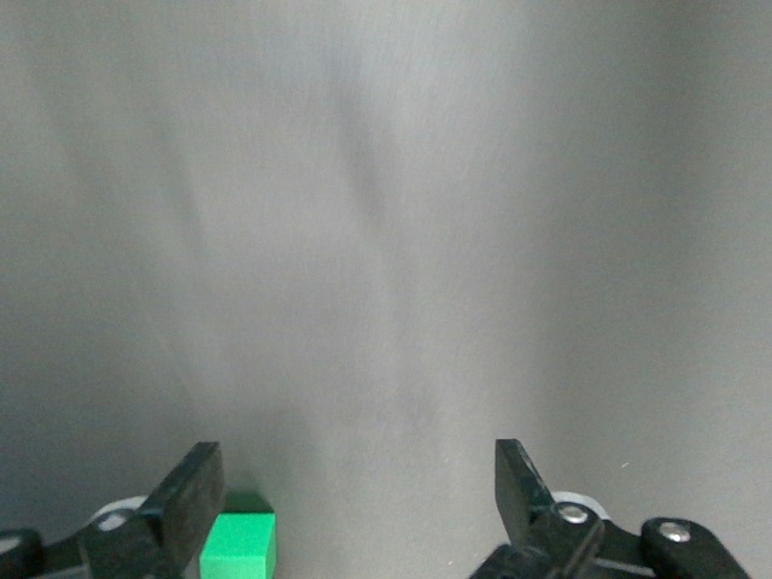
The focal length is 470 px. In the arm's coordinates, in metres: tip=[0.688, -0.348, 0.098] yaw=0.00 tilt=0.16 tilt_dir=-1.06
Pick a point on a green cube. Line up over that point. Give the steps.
Green cube: at (239, 549)
Going straight down, the gripper lands at: (356, 363)
Error right in the picture ≈ -0.066 m
Error up in the picture ≈ -0.088 m
Picture right, in the arm's axes = (cos(yaw), sin(yaw)) = (cos(0.00), sin(0.00)) = (1.000, 0.000)
Picture up, in the arm's axes = (-sin(yaw), cos(yaw)) = (0.000, 1.000)
Move = error right × picture right + error up × picture up = -0.066 × (1.000, 0.000) + (-0.088) × (0.000, 1.000) = (-0.066, -0.088) m
Target = tip + move = (0.688, -0.348) + (-0.066, -0.088) = (0.622, -0.436) m
Length of the move = √((-0.066)² + (-0.088)²) = 0.110 m
Lined up to begin with (within 0.02 m)? 0.110 ≥ 0.02, so no
